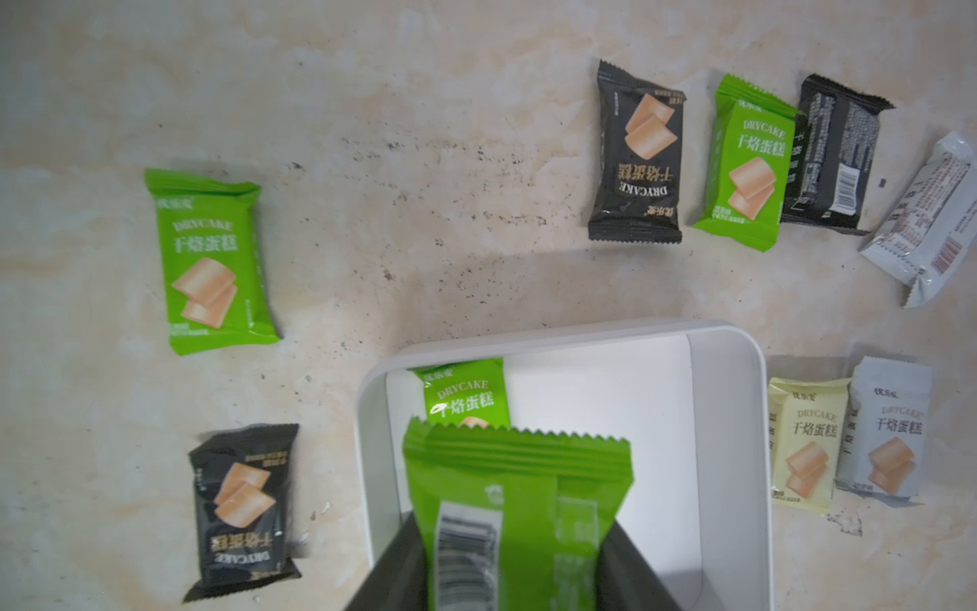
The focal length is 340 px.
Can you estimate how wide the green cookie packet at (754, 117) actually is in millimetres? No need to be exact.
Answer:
62 mm.
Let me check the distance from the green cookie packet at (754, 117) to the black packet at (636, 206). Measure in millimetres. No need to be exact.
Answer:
116 mm.
